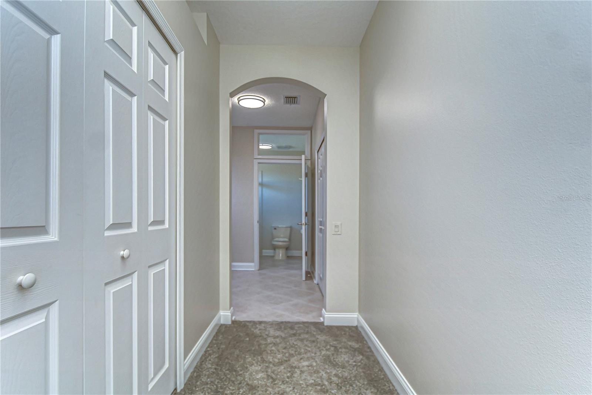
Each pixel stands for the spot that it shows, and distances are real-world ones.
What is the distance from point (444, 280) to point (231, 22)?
250cm

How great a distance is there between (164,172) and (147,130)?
0.89 ft

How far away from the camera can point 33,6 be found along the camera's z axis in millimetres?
803

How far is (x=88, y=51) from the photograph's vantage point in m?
1.02

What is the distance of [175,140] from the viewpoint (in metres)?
1.83

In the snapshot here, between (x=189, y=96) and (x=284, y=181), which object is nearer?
(x=189, y=96)

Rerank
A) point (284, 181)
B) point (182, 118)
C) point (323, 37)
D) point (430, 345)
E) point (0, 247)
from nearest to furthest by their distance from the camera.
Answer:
point (0, 247), point (430, 345), point (182, 118), point (323, 37), point (284, 181)

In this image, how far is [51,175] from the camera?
87 centimetres

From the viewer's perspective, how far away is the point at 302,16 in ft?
8.01

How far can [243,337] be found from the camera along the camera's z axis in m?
2.60

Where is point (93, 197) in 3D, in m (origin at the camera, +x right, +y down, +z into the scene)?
(-0.71, 0.00, 1.05)

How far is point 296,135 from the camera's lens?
573cm

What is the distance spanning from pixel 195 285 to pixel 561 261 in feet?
6.68

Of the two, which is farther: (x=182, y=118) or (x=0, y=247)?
(x=182, y=118)

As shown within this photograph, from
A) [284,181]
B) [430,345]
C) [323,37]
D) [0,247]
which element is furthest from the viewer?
[284,181]

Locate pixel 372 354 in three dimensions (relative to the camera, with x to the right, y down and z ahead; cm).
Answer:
(58, 120, 230)

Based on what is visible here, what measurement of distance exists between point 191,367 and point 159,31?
81.9 inches

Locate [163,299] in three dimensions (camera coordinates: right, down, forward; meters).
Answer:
(-0.74, 0.57, 1.68)

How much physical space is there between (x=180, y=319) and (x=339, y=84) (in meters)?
2.43

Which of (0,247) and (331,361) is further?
(331,361)

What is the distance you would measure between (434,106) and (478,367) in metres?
1.06

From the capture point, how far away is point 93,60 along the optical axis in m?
1.05

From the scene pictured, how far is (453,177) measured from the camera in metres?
1.22
